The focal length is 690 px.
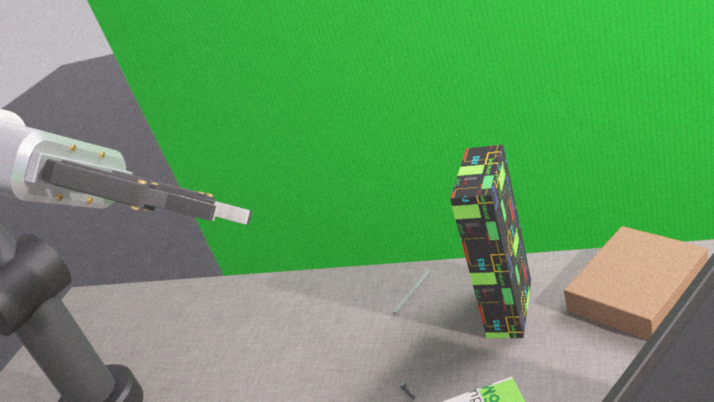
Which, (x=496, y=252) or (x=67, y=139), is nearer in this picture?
(x=67, y=139)

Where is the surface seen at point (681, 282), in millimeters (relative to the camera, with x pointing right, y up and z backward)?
(310, -78, -663)

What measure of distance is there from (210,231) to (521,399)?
3.004 feet

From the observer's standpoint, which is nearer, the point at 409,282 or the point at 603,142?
the point at 409,282

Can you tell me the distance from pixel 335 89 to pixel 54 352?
24.28 inches

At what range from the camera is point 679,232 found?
1142 mm

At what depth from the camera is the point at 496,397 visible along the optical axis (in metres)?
0.612

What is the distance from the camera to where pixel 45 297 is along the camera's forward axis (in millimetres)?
682

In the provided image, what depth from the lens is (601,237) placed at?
118.3 centimetres

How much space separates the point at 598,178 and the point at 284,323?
0.589 metres

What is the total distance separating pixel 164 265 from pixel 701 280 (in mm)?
2583

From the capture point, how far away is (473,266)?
66.2cm

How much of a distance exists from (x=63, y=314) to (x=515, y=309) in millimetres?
455

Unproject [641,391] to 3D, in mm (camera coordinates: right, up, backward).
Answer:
(155, -103, -376)

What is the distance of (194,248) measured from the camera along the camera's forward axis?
283.8 centimetres

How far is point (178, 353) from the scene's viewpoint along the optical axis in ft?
2.753

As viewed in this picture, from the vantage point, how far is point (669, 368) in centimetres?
39.2

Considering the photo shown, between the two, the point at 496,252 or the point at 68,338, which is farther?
the point at 68,338

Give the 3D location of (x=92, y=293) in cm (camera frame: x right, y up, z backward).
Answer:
(-38.8, -13.5, -101.6)

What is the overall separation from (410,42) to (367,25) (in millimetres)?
71

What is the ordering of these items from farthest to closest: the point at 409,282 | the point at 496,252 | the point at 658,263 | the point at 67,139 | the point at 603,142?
1. the point at 603,142
2. the point at 409,282
3. the point at 658,263
4. the point at 496,252
5. the point at 67,139

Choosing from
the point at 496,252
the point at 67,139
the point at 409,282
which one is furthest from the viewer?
the point at 409,282

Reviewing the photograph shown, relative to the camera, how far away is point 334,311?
2.691ft
